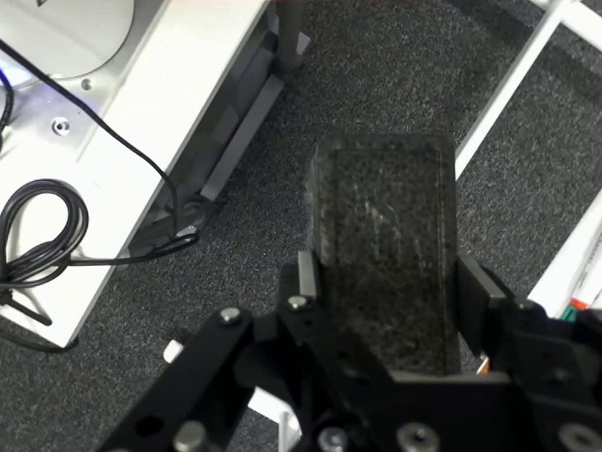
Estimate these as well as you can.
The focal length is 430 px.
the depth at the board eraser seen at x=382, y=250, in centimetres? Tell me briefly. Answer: About 15.6 centimetres.
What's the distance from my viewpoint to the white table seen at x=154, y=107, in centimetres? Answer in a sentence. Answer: That's 42.5 centimetres.
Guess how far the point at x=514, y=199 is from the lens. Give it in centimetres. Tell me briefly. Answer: Estimated at 122.9 centimetres.
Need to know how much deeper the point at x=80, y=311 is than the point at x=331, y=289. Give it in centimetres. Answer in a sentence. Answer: It's 28.7 centimetres deeper.
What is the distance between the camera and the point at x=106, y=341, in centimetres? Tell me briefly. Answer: Looks like 122.1 centimetres.
